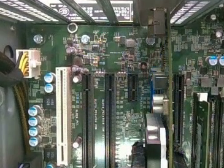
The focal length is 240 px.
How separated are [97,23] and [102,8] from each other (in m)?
0.06

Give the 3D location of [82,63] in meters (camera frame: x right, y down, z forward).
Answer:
(-0.026, -0.019, 0.223)

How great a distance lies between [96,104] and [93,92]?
0.01m

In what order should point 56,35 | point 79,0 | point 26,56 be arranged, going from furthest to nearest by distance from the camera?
point 56,35 → point 26,56 → point 79,0

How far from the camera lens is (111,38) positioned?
0.718 ft

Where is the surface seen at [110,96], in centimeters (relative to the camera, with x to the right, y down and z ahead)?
(-0.1, 1.1, 22.0)

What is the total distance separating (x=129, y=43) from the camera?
0.706 feet

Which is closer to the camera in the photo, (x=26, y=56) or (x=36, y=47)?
(x=26, y=56)

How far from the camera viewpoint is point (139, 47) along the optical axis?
0.22m

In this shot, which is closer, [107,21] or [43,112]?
[107,21]

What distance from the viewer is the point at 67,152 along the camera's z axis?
0.22 m

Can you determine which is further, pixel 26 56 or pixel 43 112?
pixel 43 112

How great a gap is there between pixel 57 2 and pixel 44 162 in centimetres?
14.8

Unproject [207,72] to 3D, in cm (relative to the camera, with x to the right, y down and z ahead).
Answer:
(8.7, -1.0, 21.3)

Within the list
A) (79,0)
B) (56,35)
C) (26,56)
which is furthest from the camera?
(56,35)

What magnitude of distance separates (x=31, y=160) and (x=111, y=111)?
0.08 m

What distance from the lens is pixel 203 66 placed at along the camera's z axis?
8.38 inches

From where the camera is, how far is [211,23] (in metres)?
0.21

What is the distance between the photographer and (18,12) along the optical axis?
0.17 m

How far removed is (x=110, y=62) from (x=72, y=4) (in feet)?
0.26

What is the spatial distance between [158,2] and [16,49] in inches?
4.94

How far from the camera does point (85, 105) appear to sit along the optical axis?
0.23 m

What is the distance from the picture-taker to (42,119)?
230mm
